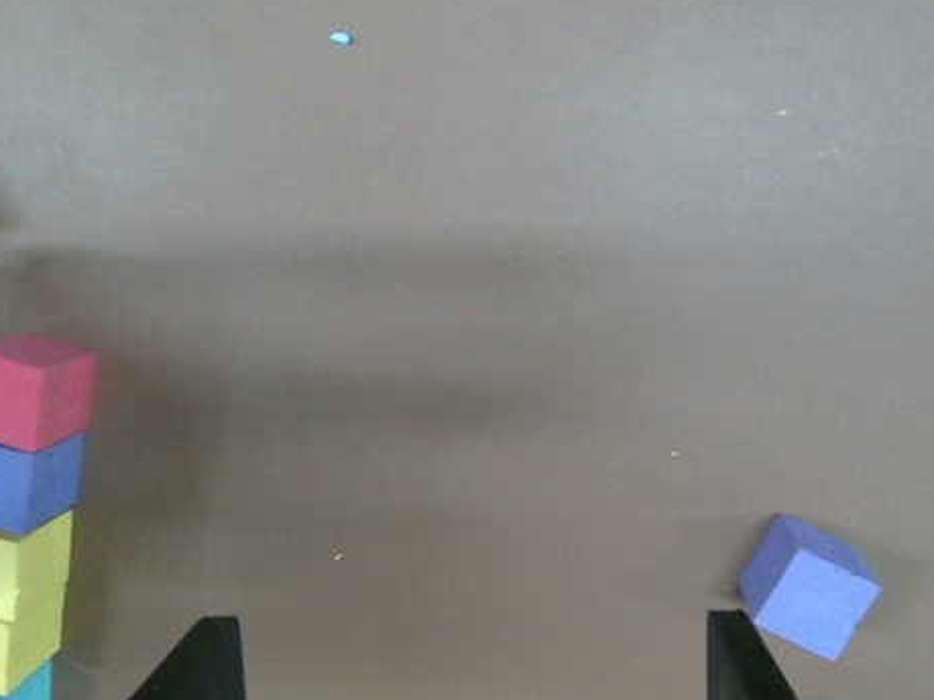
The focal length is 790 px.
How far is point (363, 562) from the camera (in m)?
0.58
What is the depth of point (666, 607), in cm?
56.4
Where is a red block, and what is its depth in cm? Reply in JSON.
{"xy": [25, 391], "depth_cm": 51.8}
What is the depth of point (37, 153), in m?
0.55
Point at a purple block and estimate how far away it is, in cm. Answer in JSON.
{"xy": [806, 585], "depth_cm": 49.3}
